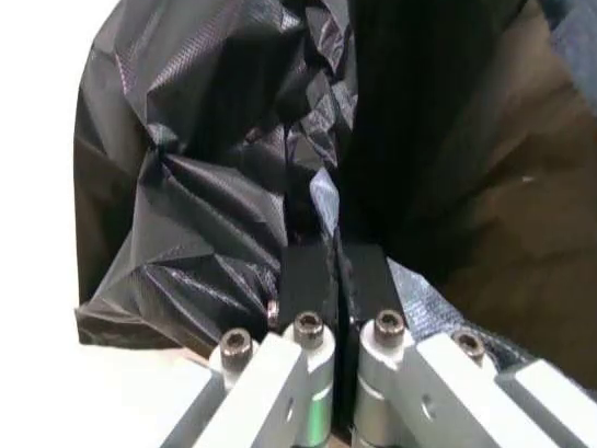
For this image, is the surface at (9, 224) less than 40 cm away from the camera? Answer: yep
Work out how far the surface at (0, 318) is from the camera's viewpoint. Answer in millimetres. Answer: 239 mm
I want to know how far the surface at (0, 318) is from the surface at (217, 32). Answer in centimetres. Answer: 23.4 cm
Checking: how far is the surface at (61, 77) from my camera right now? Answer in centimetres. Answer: 20.3 cm
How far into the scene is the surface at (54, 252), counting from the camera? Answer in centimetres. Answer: 23.7 cm
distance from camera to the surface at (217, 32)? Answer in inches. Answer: 4.8 in
